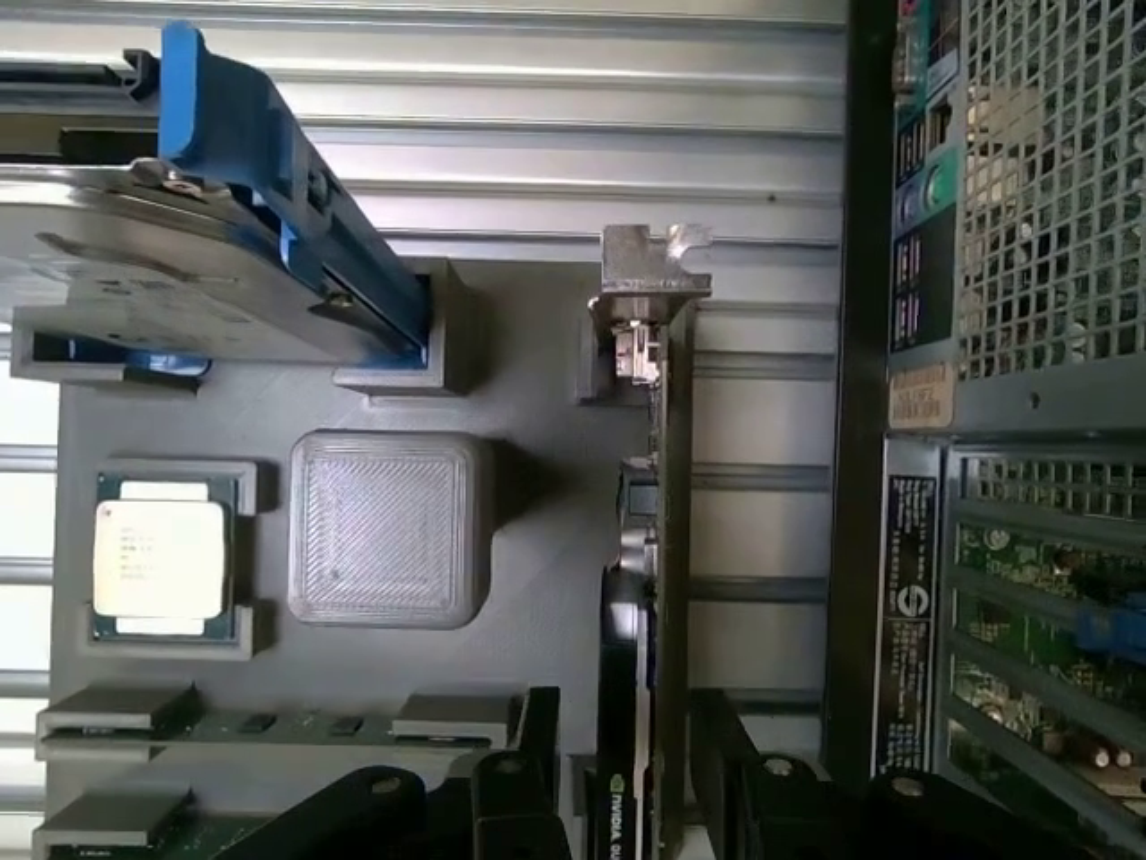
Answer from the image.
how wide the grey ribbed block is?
Approximately 2.9 cm
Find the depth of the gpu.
Approximately 16.9 cm
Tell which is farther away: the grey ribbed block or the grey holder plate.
The grey holder plate
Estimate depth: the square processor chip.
Approximately 22.5 cm
